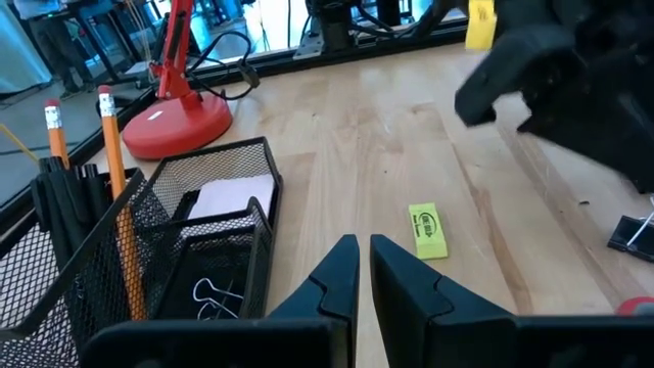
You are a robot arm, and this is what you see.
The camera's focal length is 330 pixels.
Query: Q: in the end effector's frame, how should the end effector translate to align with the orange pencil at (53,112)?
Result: 7.2 inches left, 1.2 inches up
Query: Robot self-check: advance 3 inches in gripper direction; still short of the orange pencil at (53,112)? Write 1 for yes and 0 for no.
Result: 1
